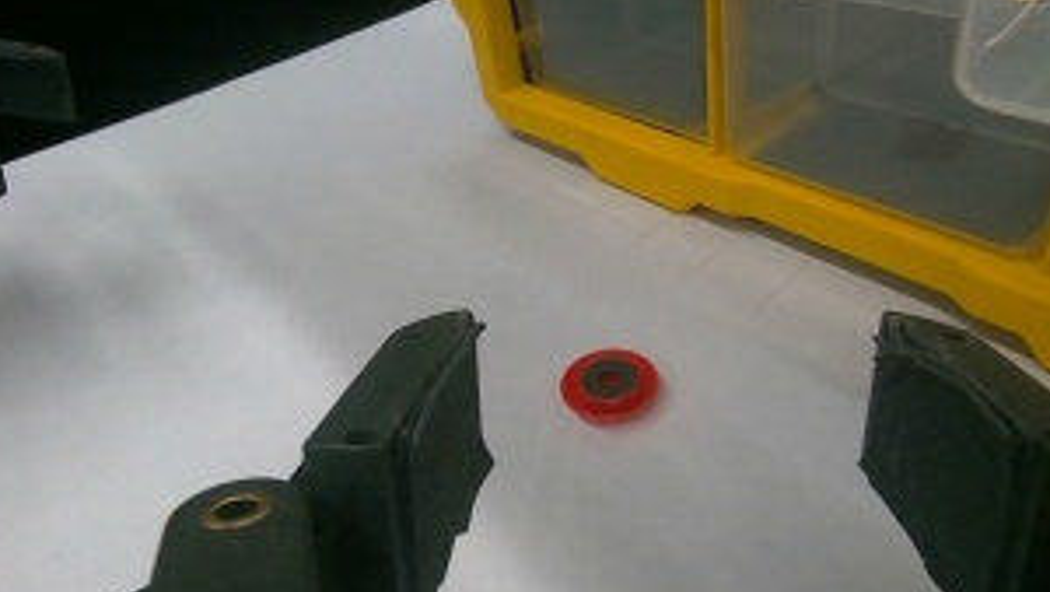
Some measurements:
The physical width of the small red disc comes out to 28 millimetres.
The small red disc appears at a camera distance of 226 millimetres.
